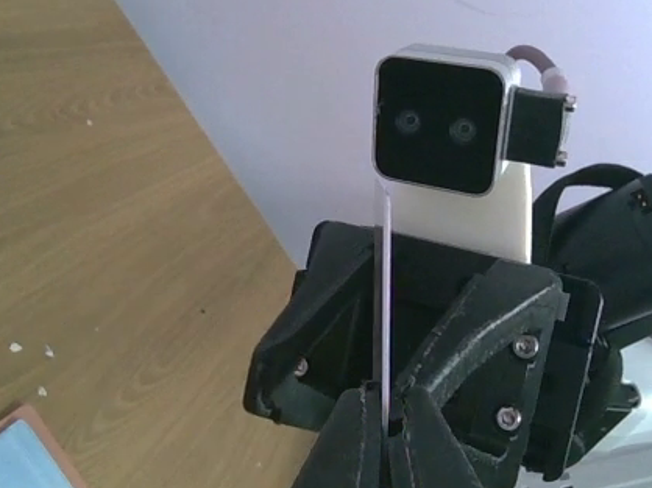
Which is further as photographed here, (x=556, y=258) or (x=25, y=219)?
(x=25, y=219)

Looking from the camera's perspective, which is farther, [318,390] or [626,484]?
[626,484]

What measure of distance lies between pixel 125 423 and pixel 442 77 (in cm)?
35.4

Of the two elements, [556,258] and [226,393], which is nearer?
[556,258]

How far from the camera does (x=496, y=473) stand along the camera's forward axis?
0.544ft

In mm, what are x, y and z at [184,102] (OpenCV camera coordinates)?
(-163, -166, 719)

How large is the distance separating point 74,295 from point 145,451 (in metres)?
0.119

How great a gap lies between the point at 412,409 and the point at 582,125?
0.603 m

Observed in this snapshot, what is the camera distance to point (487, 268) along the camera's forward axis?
185mm

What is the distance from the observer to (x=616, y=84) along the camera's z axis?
1.917ft

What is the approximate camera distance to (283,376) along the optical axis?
0.464 ft

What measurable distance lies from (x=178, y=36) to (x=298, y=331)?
2.092 ft

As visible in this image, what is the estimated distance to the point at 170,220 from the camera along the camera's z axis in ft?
1.881

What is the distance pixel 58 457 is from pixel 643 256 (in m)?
0.344

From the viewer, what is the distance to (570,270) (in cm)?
25.1

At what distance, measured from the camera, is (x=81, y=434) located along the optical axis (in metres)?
0.405

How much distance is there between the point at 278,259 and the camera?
0.700 metres

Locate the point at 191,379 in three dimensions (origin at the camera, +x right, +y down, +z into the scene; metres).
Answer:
(-0.106, 0.107, 0.504)

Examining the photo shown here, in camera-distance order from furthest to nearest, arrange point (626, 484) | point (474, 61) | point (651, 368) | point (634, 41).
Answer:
point (634, 41) → point (626, 484) → point (651, 368) → point (474, 61)

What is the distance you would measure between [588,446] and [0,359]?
336 mm

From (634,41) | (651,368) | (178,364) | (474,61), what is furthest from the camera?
(634,41)

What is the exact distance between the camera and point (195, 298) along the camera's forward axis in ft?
1.814

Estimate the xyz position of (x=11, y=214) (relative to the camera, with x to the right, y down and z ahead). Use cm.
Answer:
(-21.3, -2.1, 43.5)
